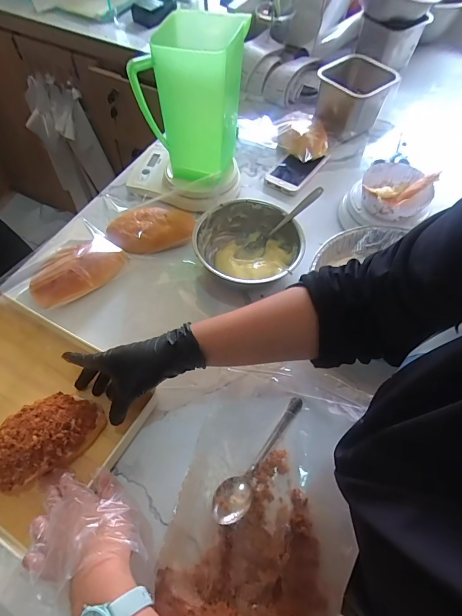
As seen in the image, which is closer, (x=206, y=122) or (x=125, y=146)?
(x=206, y=122)

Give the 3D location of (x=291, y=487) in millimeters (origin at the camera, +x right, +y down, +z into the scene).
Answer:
(69, 208, 390)

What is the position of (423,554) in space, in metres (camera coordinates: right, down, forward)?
(0.092, 0.120, 0.165)

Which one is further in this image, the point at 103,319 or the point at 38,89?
the point at 38,89

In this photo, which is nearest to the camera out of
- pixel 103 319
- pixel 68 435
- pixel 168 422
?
pixel 68 435

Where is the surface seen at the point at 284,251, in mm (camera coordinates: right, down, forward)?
(80, -83, 573)

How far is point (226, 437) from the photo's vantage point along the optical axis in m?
0.42

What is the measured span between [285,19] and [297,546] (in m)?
0.98

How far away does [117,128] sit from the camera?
1140 millimetres

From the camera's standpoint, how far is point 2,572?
1.033 ft

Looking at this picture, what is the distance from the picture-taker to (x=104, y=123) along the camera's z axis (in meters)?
1.17

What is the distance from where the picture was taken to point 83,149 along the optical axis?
4.178ft

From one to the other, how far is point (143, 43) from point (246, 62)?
0.39 m

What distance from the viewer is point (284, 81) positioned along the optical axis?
797 millimetres

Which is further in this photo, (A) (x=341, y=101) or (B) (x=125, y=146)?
(B) (x=125, y=146)

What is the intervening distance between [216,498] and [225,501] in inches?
0.40

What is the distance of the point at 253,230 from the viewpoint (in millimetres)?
596

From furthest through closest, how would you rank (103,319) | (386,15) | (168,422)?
(386,15) → (103,319) → (168,422)

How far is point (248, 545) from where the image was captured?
35.3 cm

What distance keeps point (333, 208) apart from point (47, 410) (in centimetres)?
55.7

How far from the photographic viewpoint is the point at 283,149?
720 mm

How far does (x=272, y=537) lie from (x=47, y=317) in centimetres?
40.0

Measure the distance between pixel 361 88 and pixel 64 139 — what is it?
3.170 ft
